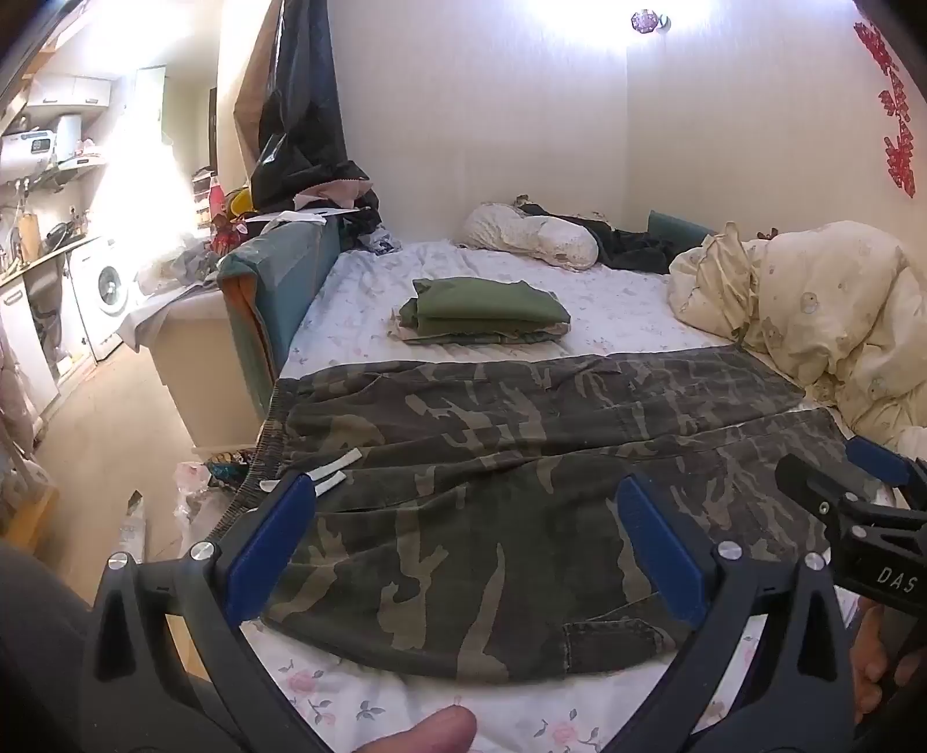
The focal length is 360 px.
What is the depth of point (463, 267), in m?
1.144
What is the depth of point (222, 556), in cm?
6.1
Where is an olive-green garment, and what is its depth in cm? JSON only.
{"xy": [455, 304], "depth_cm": 58.9}
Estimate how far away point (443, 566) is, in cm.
27.1
